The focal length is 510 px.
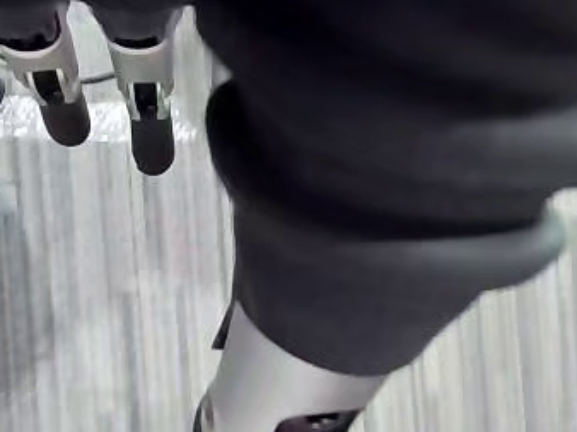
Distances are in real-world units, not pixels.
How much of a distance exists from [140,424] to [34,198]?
320mm

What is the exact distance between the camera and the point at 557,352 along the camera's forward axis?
112.4 centimetres

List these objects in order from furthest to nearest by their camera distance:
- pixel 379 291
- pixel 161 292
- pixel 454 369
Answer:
pixel 454 369, pixel 161 292, pixel 379 291

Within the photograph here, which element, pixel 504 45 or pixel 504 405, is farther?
pixel 504 405

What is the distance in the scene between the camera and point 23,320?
0.578 meters

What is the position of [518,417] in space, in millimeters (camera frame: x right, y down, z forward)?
(427, 384, 1048)

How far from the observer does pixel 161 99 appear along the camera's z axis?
0.187m

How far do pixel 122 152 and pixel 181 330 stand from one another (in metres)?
0.249

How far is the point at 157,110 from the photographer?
19.0 cm

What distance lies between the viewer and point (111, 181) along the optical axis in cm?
64.1

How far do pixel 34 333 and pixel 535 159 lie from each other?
24.88 inches

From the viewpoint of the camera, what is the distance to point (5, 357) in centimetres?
56.5

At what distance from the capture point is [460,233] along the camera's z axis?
0.077m

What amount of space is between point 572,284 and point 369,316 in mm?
1219

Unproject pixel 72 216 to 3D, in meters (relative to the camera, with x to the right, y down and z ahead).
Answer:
(-0.267, 0.001, 0.614)

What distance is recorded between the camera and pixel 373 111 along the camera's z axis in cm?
6.4

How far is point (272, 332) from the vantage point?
105mm

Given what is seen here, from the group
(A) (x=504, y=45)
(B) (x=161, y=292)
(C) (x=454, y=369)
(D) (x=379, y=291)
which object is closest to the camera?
(A) (x=504, y=45)

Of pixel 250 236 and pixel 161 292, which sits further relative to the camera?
pixel 161 292

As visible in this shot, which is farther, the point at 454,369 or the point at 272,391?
the point at 454,369

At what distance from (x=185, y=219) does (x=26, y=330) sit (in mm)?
243

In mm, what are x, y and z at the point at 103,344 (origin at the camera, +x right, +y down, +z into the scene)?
(-235, 163, 630)
